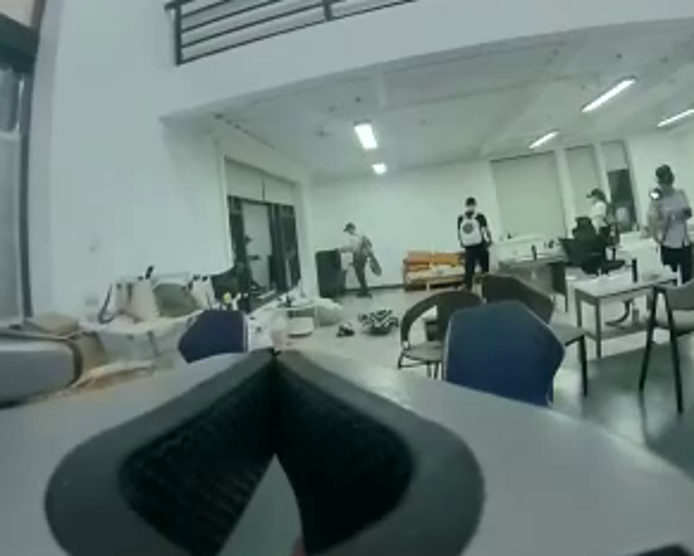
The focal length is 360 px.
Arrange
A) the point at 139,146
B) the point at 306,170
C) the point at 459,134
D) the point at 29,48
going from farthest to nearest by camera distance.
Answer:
the point at 306,170, the point at 459,134, the point at 139,146, the point at 29,48

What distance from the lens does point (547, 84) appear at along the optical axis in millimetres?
3827

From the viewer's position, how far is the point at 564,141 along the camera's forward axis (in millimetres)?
6928

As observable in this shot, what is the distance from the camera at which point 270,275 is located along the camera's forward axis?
20.535 feet

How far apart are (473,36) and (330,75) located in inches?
50.47

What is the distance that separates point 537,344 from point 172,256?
10.262ft

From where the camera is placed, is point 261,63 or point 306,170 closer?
point 261,63

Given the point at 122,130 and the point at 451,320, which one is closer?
the point at 451,320

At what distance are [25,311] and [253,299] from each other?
3.706m

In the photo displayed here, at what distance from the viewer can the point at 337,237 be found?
24.538ft

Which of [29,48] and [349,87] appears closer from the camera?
[29,48]

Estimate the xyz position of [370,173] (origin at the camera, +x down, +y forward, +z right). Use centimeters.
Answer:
(-209.0, 716.3, 52.7)

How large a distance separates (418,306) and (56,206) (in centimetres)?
267.5

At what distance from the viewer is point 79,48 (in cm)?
193.7

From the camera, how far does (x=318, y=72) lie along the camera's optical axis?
2764 millimetres

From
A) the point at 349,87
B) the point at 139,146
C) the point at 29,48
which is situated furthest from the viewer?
the point at 349,87

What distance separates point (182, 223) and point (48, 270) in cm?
164.3

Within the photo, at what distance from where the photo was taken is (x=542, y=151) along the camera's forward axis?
23.448 ft

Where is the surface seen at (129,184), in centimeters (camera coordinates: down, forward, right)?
(-73.3, 270.0, -188.6)

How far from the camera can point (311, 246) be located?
7547mm

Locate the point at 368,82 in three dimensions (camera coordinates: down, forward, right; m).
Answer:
(-2.043, 3.475, 0.296)

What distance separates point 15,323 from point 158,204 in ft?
5.429

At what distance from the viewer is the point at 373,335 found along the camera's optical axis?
576.7 cm
